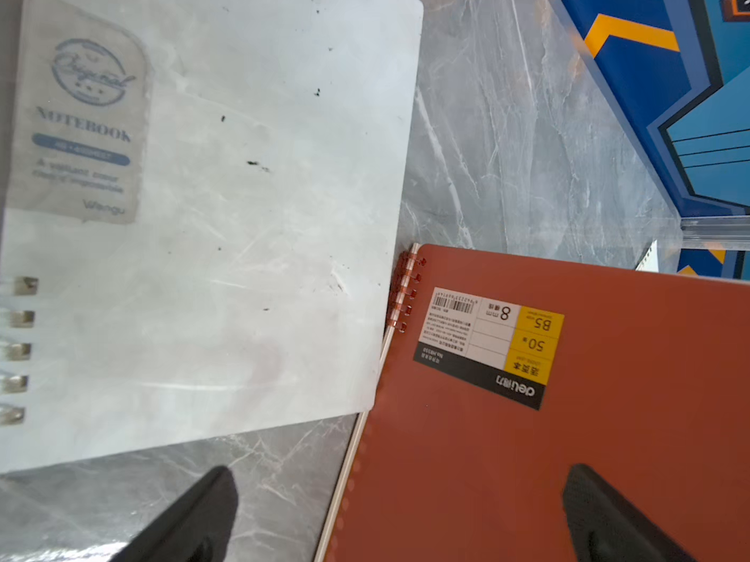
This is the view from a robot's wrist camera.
In the gripper frame, how far must I translate up or down so I'm aligned with the red notebook at pixel <731, 400> in m?
Up: 0.008 m

In the gripper frame, how far must I translate up or down so I'm aligned with the frosted notebook at pixel <217, 96>?
a) up: 0.086 m
b) down: 0.086 m
a) up: 0.086 m

Estimate how much forward motion is left before the fingertips come level with the frosted notebook at pixel <217, 96>.
a) 0.199 m
b) 0.100 m
b) 0.100 m

Relative to my gripper, is the red notebook at pixel <731, 400> on the left or the right?
a) right
b) left
a) right

How far do I need to slide sideways to line up with the frosted notebook at pixel <217, 96>?
a) left: 0.076 m
b) right: 0.076 m
a) left: 0.076 m

How far does the TCP still need to travel forward to reach the level of the red notebook at pixel <731, 400> in m?
0.021 m

